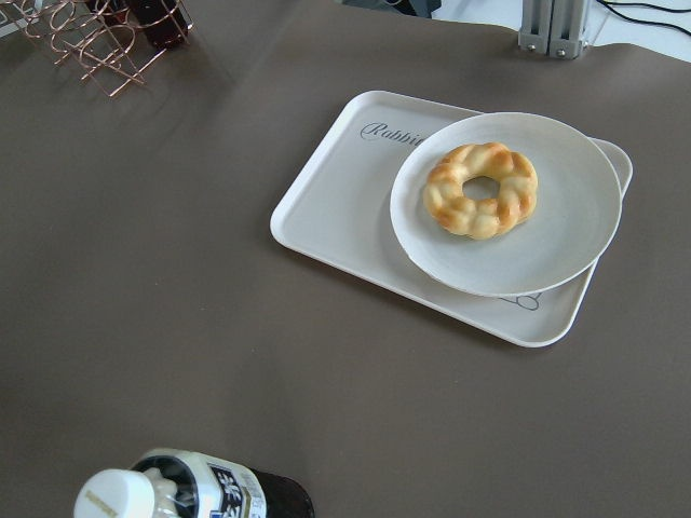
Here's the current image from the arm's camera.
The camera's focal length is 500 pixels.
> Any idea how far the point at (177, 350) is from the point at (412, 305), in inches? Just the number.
9.2
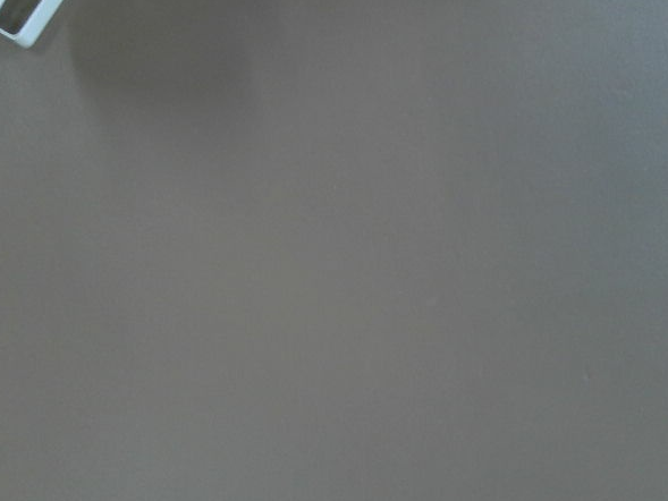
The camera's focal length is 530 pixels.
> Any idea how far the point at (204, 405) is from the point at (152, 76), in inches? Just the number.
8.9
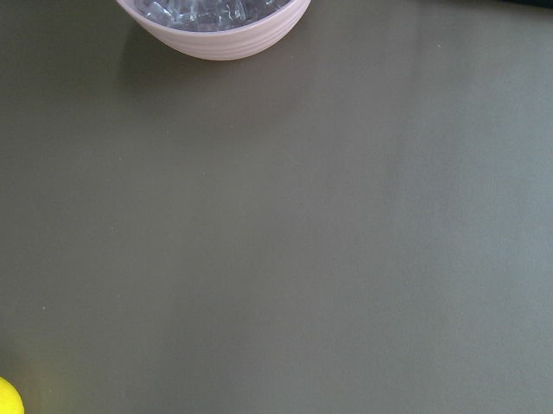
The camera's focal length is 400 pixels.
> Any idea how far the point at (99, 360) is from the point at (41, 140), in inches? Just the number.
8.9
